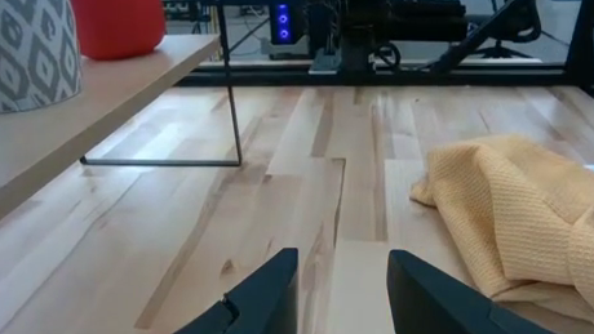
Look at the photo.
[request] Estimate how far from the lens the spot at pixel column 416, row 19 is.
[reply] about 0.929 m
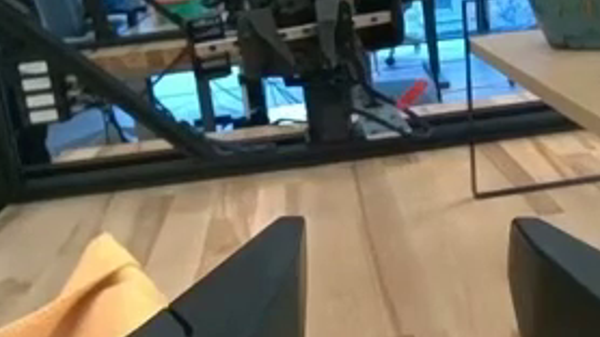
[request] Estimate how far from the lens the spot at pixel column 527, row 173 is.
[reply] about 0.648 m
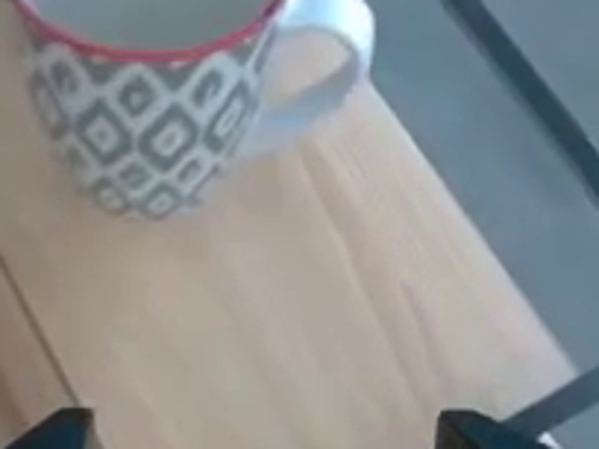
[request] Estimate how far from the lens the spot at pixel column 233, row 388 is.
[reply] about 0.355 m
